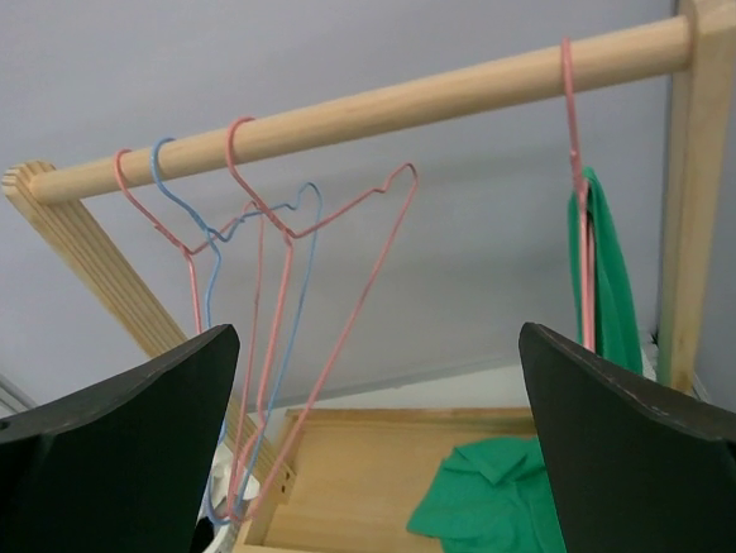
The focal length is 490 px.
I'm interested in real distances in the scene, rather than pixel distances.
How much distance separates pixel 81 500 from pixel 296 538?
722mm

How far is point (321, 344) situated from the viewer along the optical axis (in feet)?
2.841

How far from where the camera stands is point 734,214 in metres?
0.530

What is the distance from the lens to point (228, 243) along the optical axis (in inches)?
29.41

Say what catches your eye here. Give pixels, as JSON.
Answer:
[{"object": "pink hanger", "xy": [576, 156]}]

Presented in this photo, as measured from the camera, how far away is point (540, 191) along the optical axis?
65.8 centimetres

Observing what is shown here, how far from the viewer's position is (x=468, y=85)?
29.1 centimetres

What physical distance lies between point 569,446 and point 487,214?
1.965 feet

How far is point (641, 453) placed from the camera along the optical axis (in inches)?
3.17

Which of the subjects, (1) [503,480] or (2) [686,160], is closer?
(2) [686,160]

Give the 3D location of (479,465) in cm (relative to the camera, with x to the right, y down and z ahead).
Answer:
(15.9, 26.7, 69.2)

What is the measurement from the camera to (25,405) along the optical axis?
994 millimetres

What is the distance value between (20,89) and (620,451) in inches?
29.28

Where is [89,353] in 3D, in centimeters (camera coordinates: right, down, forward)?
(-51.0, 14.1, 90.9)

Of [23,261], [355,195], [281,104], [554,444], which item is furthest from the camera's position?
[23,261]

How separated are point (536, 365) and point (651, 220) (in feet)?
2.121

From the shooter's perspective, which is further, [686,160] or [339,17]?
[339,17]

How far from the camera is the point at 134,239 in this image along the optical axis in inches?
29.51
